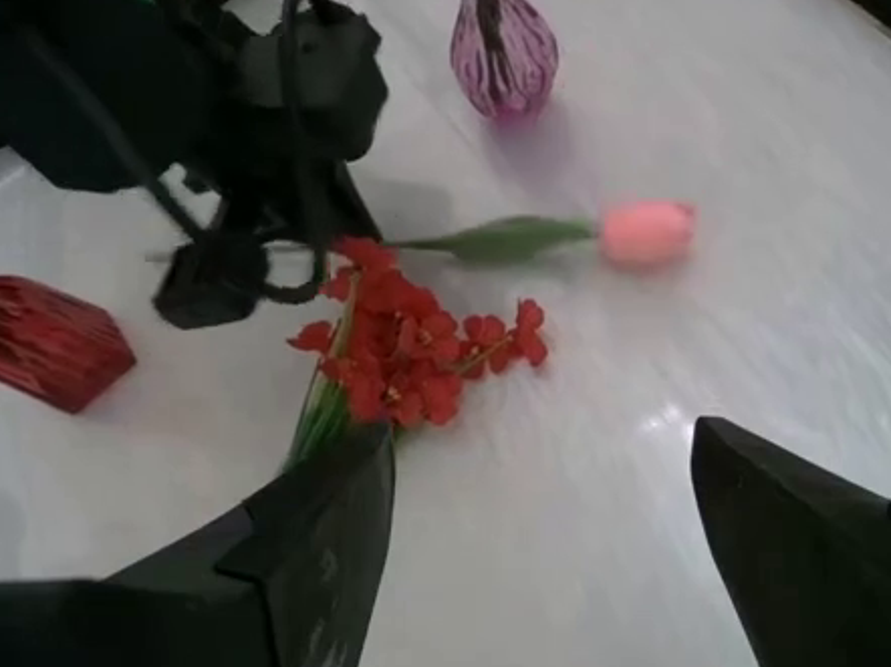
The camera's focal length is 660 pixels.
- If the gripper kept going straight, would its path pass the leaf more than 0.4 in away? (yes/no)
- Yes
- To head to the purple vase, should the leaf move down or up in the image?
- Up
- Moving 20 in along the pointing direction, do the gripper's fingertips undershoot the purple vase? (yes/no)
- No
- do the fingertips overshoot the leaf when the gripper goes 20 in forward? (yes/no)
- Yes
